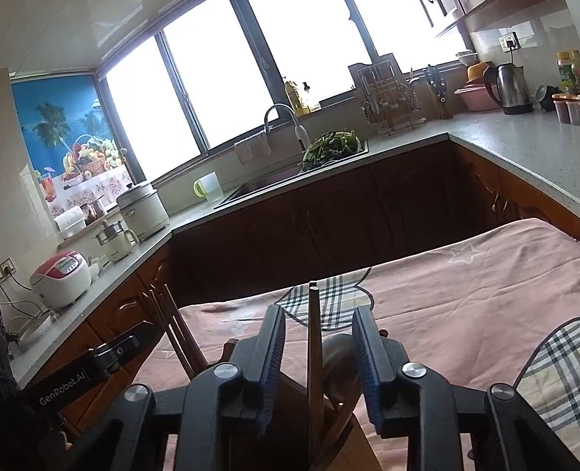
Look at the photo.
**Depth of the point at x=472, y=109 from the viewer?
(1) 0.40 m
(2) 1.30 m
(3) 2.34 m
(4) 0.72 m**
2

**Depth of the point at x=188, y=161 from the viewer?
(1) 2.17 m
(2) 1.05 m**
1

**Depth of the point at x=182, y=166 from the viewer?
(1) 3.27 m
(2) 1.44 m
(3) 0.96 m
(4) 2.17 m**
4

